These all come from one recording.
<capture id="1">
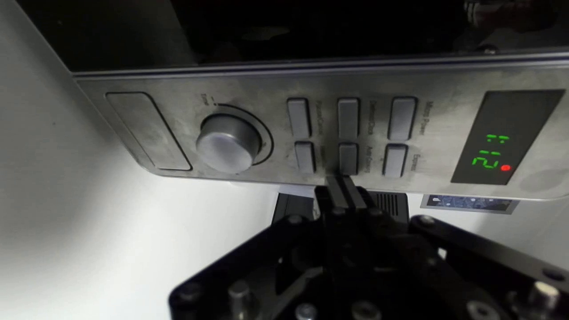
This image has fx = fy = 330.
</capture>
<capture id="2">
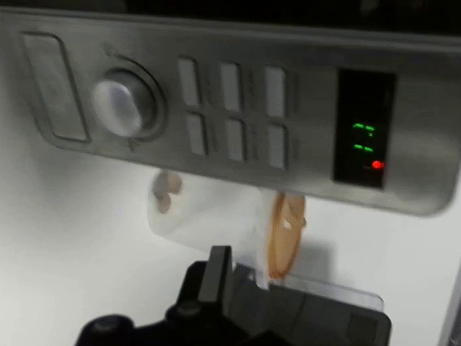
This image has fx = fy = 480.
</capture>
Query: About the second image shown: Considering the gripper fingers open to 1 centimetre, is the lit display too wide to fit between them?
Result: Yep.
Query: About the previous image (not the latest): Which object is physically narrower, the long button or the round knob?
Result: The long button.
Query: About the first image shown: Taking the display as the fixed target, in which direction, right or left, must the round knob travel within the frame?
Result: Right.
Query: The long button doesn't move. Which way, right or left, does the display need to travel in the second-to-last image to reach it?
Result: Left.
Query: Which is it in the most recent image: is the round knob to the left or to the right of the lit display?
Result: Left.
